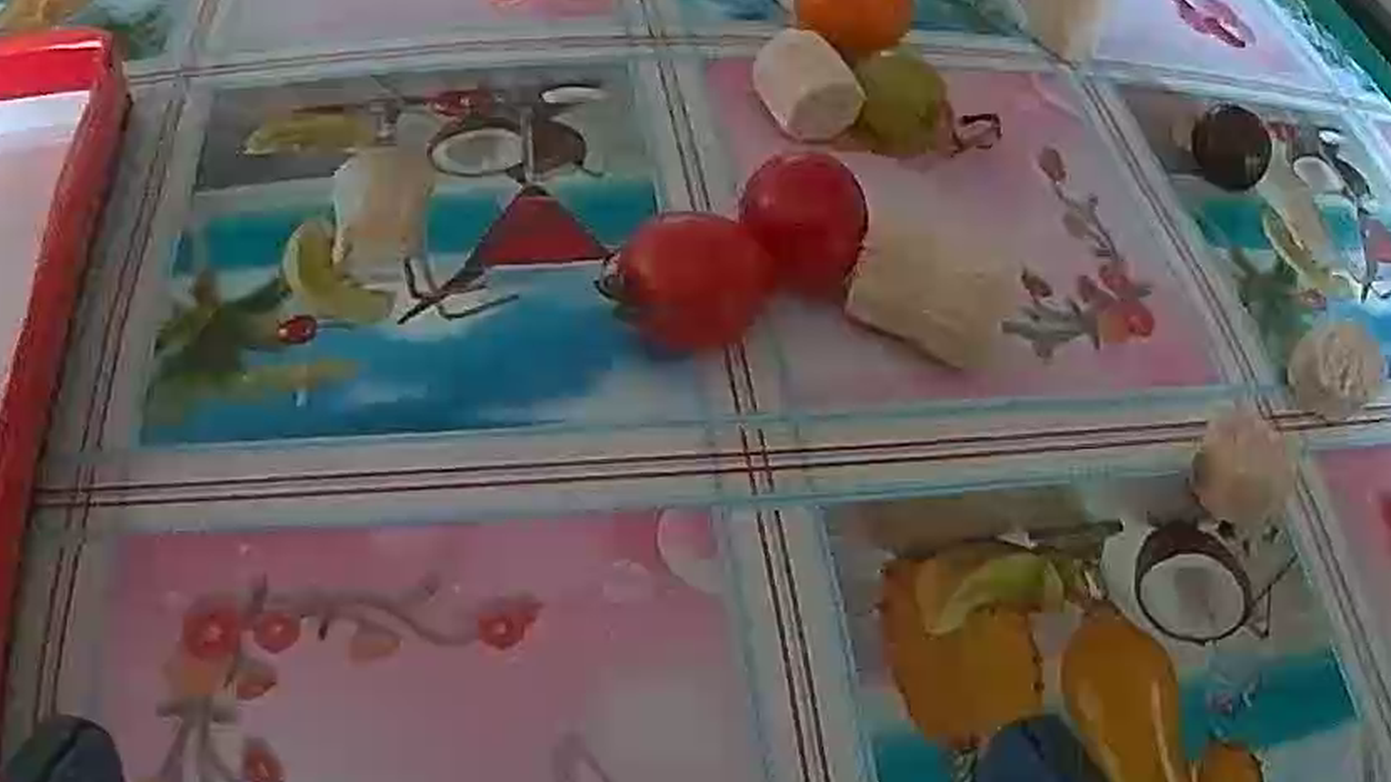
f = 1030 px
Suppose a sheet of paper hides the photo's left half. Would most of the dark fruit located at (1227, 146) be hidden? no
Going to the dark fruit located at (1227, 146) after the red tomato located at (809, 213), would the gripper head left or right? right
